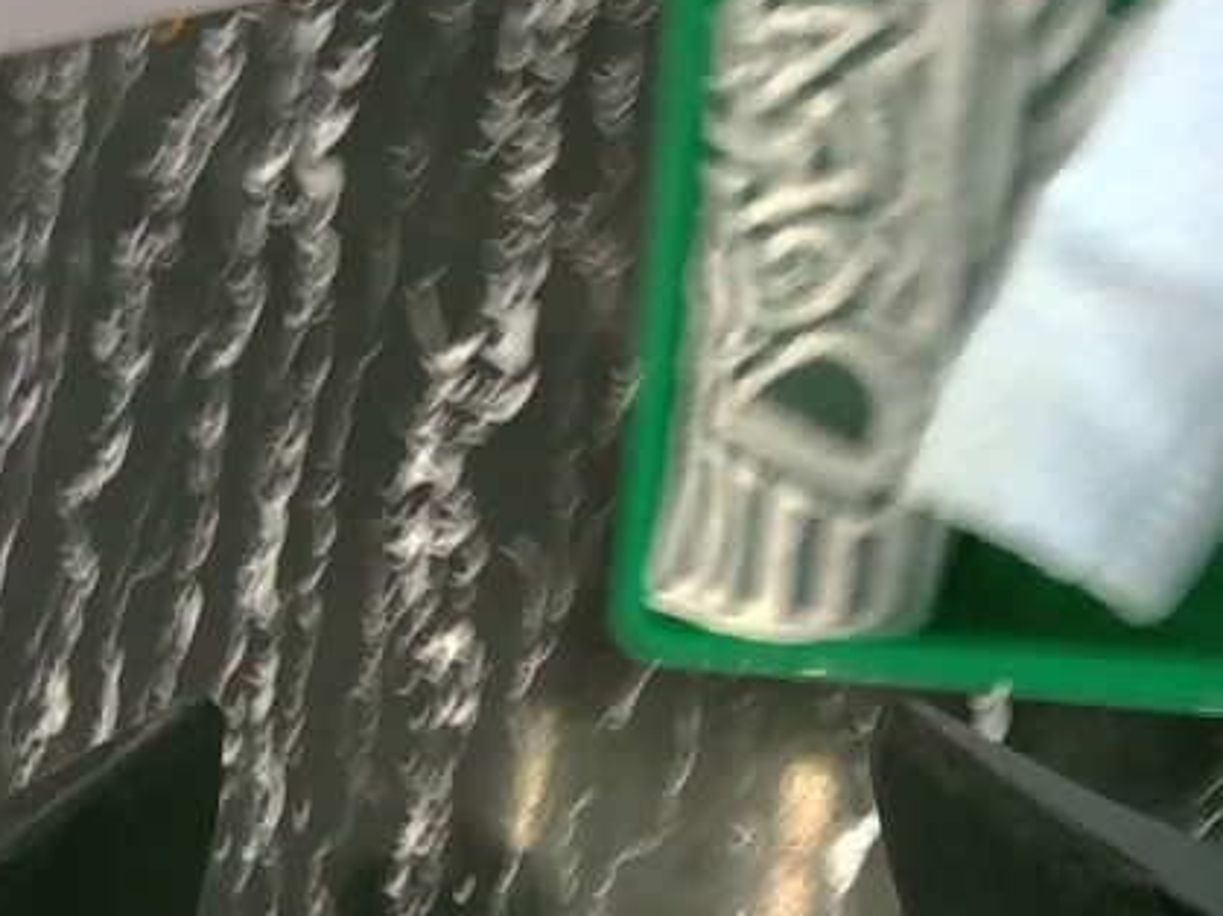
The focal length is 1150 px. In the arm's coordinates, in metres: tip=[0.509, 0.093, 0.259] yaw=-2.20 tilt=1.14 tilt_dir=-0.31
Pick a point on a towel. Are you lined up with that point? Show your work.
Towel: pixel (1198, 258)
Spot straight below the gripper: (1016, 751)
Gap right in the image ≈ 0.069 m
Gap up in the image ≈ 0.114 m
Image right, in the arm's axes = (cos(yaw), sin(yaw)) = (cos(-2.20), sin(-2.20)) = (-0.589, -0.808)
Image up, in the arm's axes = (-sin(yaw), cos(yaw)) = (0.808, -0.589)
Move = gap right × image right + gap up × image up = 0.069 × (-0.589, -0.808) + 0.114 × (0.808, -0.589) = (0.051, -0.123) m
New position = tip + move = (0.509, 0.093) + (0.051, -0.123) = (0.560, -0.030) m
Distance to move = √(0.051² + (-0.123)²) = 0.133 m
Lined up (within 0.02 m)? 0.133 ≥ 0.02, so no
